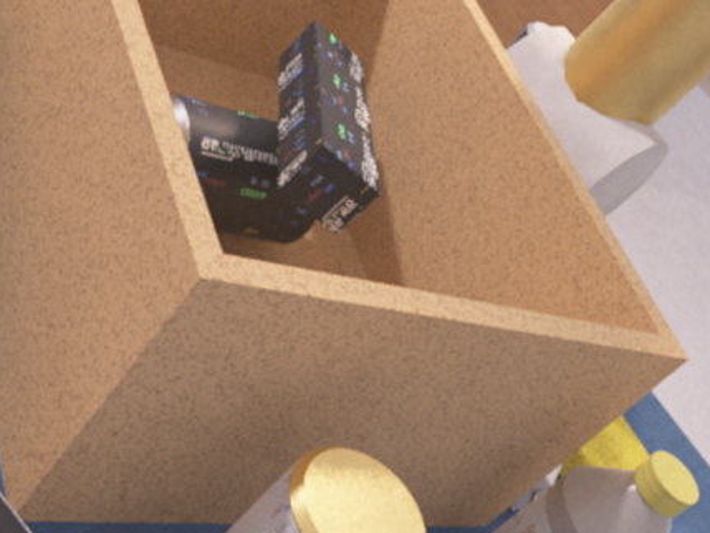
The photo places the box at (325,129) at a depth of sixty-two centimetres.
Subtracting the depth of the spot at pixel (565,202) from that of the spot at pixel (239,100) gives eighteen centimetres.
Measured from the camera, the spot at pixel (532,265) is sixty-eight centimetres away.
